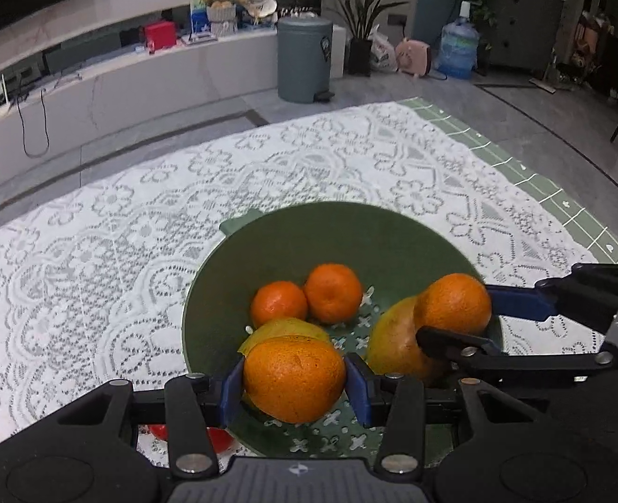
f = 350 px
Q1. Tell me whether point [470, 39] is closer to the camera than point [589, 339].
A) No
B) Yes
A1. A

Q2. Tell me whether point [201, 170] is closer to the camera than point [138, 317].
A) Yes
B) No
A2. B

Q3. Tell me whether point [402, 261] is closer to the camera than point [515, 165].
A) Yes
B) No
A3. A

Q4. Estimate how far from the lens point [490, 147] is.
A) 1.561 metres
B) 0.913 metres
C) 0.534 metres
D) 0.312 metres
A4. C

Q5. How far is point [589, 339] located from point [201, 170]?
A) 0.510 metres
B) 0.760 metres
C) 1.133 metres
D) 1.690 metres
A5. A

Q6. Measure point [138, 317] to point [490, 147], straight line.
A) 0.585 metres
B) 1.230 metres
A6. A

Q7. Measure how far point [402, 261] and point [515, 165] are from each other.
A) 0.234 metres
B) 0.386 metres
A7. B

